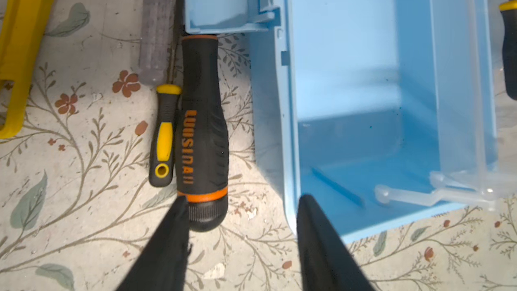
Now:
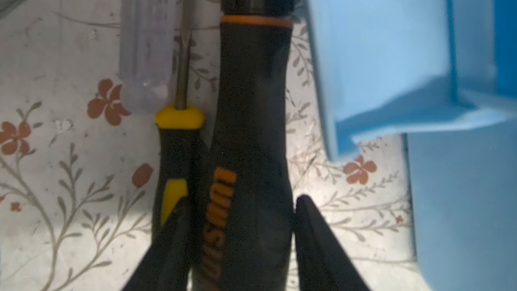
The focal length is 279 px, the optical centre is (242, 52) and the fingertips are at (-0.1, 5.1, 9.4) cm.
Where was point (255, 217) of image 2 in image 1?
[207, 128]
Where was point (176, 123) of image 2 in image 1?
[168, 90]
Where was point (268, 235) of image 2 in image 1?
[214, 138]
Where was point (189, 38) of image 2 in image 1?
[174, 49]
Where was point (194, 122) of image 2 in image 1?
[176, 91]
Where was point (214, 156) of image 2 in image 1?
[184, 106]
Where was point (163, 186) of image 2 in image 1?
[158, 127]
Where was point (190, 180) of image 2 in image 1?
[173, 123]
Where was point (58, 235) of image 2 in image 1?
[86, 167]
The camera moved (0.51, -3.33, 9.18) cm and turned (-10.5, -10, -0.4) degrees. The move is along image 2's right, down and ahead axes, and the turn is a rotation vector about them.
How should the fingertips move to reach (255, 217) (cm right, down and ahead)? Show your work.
Match in image 1: (207, 128)
Lens distortion: small
Without the rotation = (207, 128) rotated by (10.5, 10, 0.4) degrees = (256, 75)
Shift in y = 75 − 217 = -142 px
Pixels from centre = 75 − 52 = 23 px
Depth = (focal length × move down − pixels from centre × move ahead) ÷ shift = (279 × (-3.33) − 23 × 9.18) ÷ (-142) = (-929.07 − 211.14) ÷ (-142) = -1140.21 ÷ (-142) = 8.0 cm
Right of the camera ≈ 0.4 cm
Down from the camera ≈ 4.4 cm
From the fingertips = (right, down, depth) − fingertips = (0.4, 4.4, 8.0) − (-0.1, 5.1, 9.4) = (0.5, -0.7, -1.4) cm
If I closed now, would that point be between the fingertips? maybe
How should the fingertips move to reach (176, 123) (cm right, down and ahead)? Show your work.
Match in image 1: (168, 90)
Lens distortion: small
Without the rotation = (168, 90) rotated by (10.5, 10, 0.4) degrees = (219, 38)
Shift in y = 38 − 123 = -85 px
Pixels from centre = 38 − 52 = -14 px
Depth = (focal length × move down − pixels from centre × move ahead) ÷ shift = (279 × (-3.33) − (-14) × 9.18) ÷ (-85) = (-929.07 − (-128.52)) ÷ (-85) = -800.55 ÷ (-85) = 9.4 cm
Right of the camera ≈ -2.2 cm
Down from the camera ≈ 2.2 cm
From the fingertips = (right, down, depth) − fingertips = (-2.2, 2.2, 9.4) − (-0.1, 5.1, 9.4) = (-2.1, -2.9, 0.0) cm
If I closed now, would that point be between the fingertips? no
